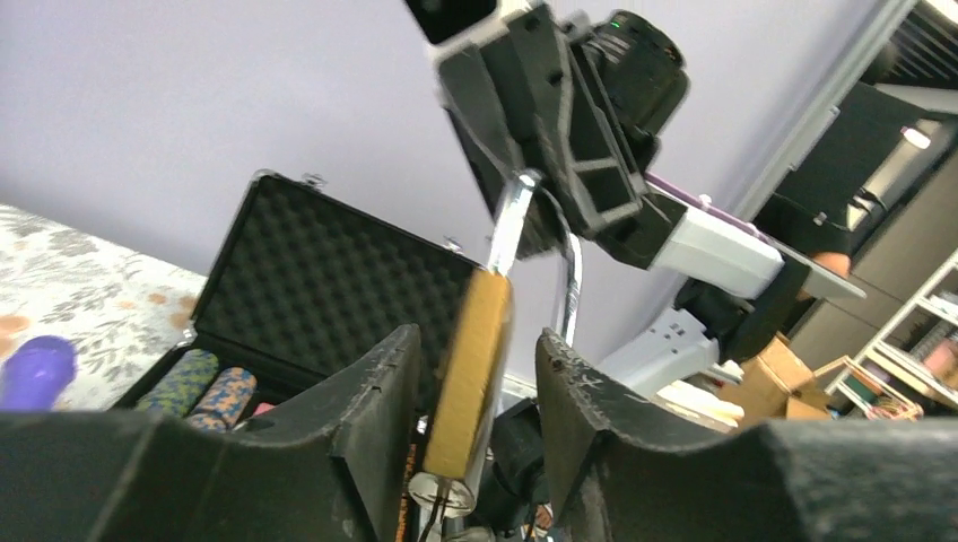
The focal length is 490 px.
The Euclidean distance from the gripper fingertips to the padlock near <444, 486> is 5.4 centimeters.
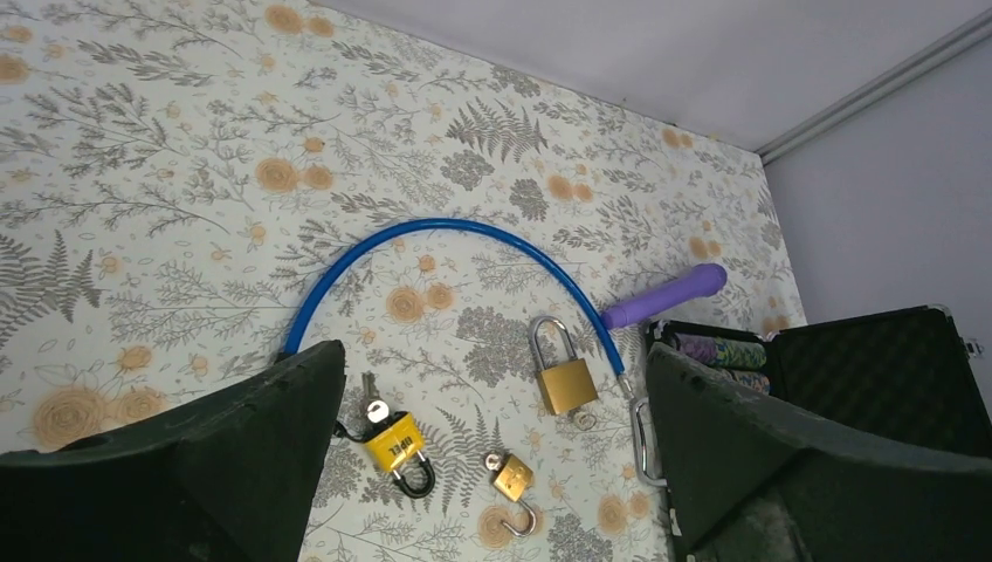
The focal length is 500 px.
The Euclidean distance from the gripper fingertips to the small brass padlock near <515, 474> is 39.7 centimeters.
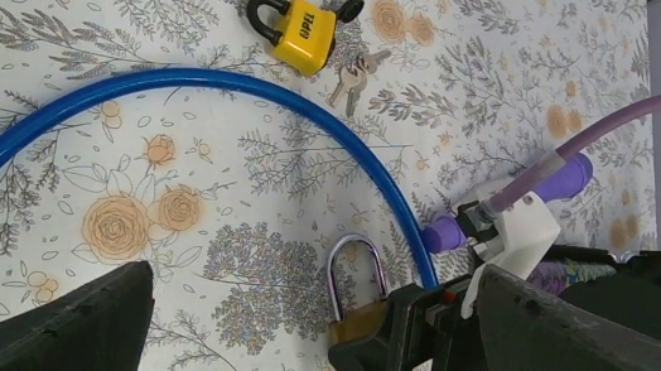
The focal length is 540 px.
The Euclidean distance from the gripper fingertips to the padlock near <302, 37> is 26.7 centimeters.
